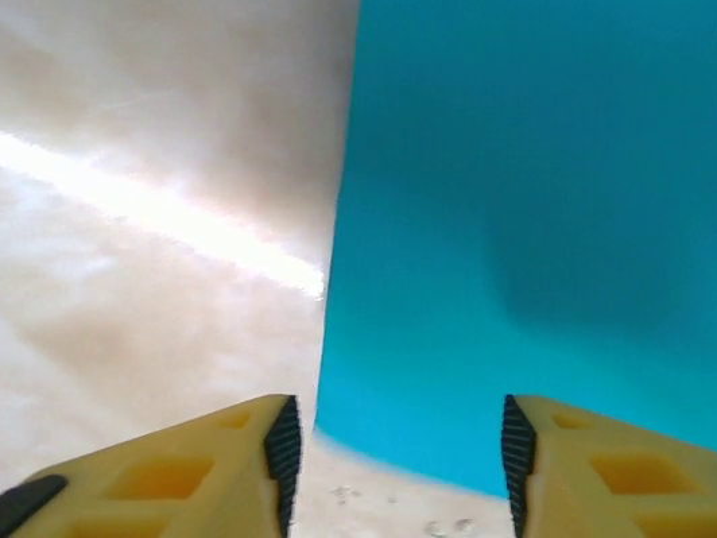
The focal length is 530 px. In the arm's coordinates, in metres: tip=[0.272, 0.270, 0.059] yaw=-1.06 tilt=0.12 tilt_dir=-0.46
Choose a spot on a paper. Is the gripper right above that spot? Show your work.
Paper: pixel (574, 161)
Where the gripper would land: (382, 284)
Offset right in the picture ≈ 0.048 m
Offset up in the picture ≈ 0.033 m
Picture right, in the arm's axes = (cos(yaw), sin(yaw)) = (cos(-1.06), sin(-1.06)) = (0.489, -0.872)
Picture up, in the arm's axes = (-sin(yaw), cos(yaw)) = (0.872, 0.489)
Move = offset right × picture right + offset up × picture up = 0.048 × (0.489, -0.872) + 0.033 × (0.872, 0.489) = (0.052, -0.026) m
New position = tip + move = (0.272, 0.270) + (0.052, -0.026) = (0.324, 0.244) m
Length of the move = √(0.052² + (-0.026)²) = 0.058 m
Lined up (within 0.02 m)? 0.058 ≥ 0.02, so no
